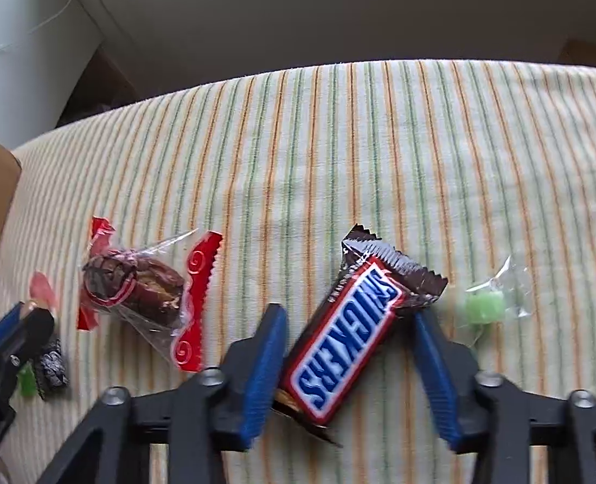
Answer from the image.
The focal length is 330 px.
Question: Which one's nearer, the spot at [207, 213] or the spot at [267, 38]?
Answer: the spot at [207, 213]

Question: Of the two, the spot at [589, 156] and the spot at [472, 416], which one is farther back?
Answer: the spot at [589, 156]

Question: How far is it from the spot at [264, 243] over to the spot at [207, 213]?
Answer: 3.4 centimeters

Question: From the camera, how far is the spot at [264, 243]?
Answer: 14.3 centimeters

Question: Distance from the spot at [589, 156] to the spot at [267, 38]?
Answer: 57.6 centimeters

